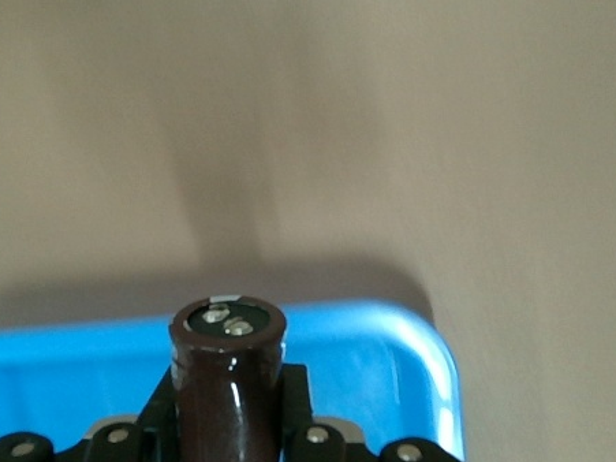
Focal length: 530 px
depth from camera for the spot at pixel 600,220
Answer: Somewhere near 9.2 in.
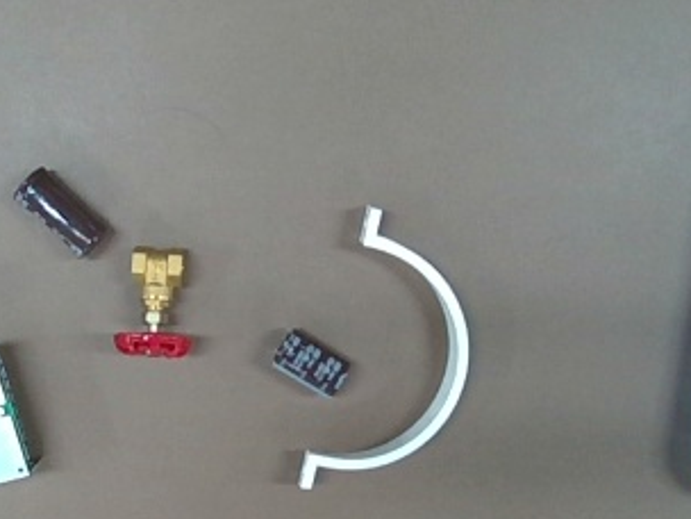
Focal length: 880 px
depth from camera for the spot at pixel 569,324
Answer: Somewhere near 25.4 in.
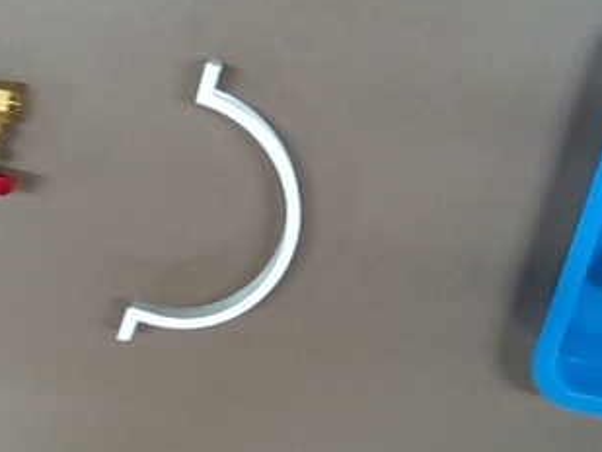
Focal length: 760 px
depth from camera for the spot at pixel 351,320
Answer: Somewhere near 21.2 in.
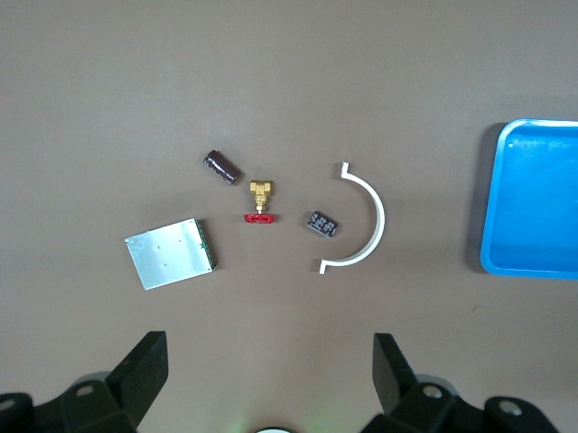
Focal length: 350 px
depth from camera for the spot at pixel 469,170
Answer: Somewhere near 23.8 in.
